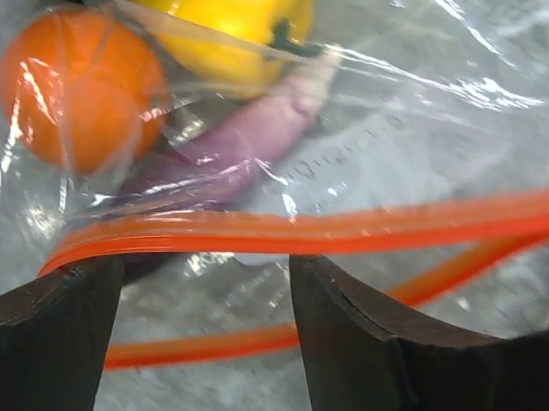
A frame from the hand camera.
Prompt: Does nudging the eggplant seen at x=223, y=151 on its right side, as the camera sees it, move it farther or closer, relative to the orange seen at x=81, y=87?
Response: Closer.

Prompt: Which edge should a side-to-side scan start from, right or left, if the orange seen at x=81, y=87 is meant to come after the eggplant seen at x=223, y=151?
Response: Right.

